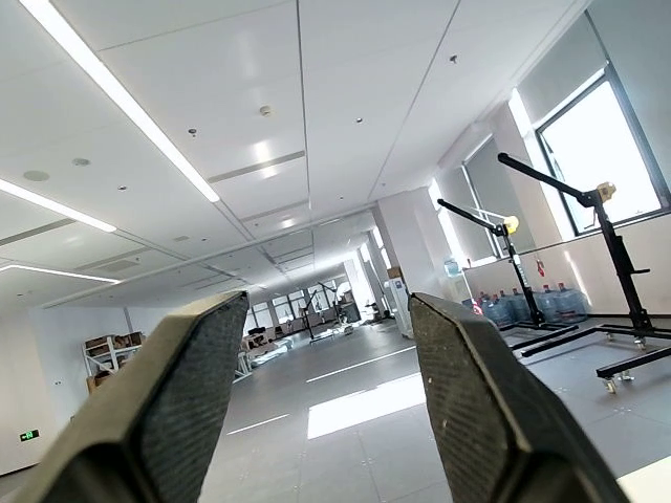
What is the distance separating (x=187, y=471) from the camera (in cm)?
6.5

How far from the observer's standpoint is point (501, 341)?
65 millimetres

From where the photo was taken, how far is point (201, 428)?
2.81 inches

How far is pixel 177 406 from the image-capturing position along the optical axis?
0.061 meters

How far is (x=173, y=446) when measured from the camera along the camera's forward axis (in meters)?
0.061

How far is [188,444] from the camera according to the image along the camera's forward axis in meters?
0.066

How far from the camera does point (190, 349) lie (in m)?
0.065

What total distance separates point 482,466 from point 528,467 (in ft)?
0.037

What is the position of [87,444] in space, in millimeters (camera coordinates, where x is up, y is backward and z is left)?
(-26, -48, 37)

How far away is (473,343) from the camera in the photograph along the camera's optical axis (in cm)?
6.5

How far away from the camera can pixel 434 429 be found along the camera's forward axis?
82 millimetres

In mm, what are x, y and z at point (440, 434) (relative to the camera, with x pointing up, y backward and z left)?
(-39, -77, -26)

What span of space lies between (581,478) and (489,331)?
28mm

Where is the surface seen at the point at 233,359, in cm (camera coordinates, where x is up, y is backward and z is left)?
(-2.4, -9.0, 2.9)

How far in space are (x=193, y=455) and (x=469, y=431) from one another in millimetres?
57

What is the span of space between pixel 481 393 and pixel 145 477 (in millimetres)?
61
